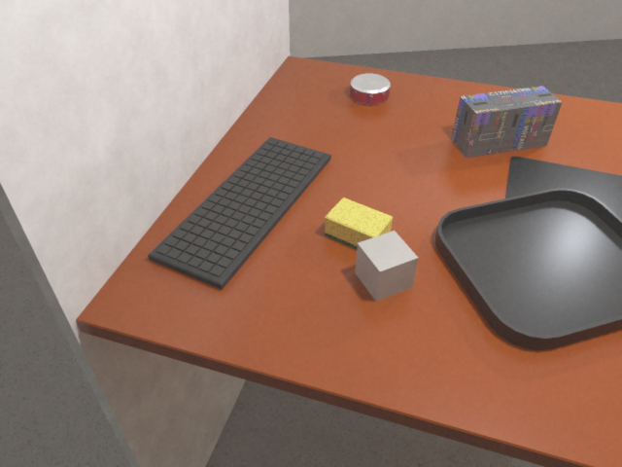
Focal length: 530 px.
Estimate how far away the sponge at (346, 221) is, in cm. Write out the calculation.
Actual span ~ 8.7 cm
Endpoints: (327, 214), (380, 235)
Span in the image = sqrt((380 - 327)**2 + (235 - 214)**2) = 57 px
Depth = focal length * actual span / span in the image = 530 * 8.7 / 57 = 80.9 cm
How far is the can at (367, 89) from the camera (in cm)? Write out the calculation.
Actual span ~ 8.1 cm
Endpoints: (350, 89), (389, 89)
Span in the image = 389 - 350 = 39 px
Depth = focal length * actual span / span in the image = 530 * 8.1 / 39 = 110.1 cm
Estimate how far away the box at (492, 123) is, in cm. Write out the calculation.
Actual span ~ 18.4 cm
Endpoints: (453, 128), (557, 115)
Span in the image = sqrt((557 - 453)**2 + (128 - 115)**2) = 105 px
Depth = focal length * actual span / span in the image = 530 * 18.4 / 105 = 92.9 cm
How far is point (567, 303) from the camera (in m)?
0.732
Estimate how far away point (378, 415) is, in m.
0.636
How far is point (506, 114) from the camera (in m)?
0.948
